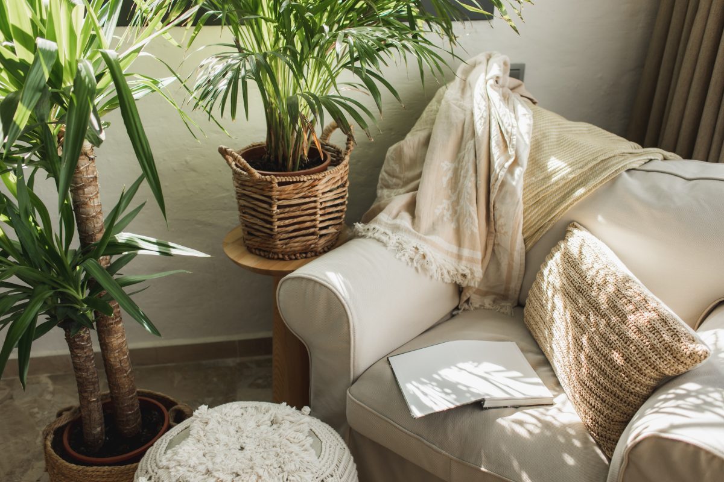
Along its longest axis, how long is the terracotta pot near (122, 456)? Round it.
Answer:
about 0.3 meters
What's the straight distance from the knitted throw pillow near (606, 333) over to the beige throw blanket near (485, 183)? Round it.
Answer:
about 0.6 meters
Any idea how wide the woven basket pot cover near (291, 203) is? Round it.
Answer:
about 0.3 meters
